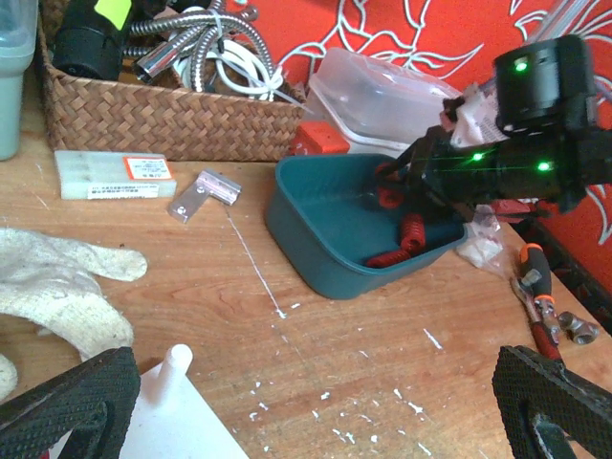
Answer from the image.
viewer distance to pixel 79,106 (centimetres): 31.6
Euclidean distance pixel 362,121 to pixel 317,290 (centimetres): 25.1
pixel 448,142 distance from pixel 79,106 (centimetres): 34.9
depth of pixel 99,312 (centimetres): 23.1
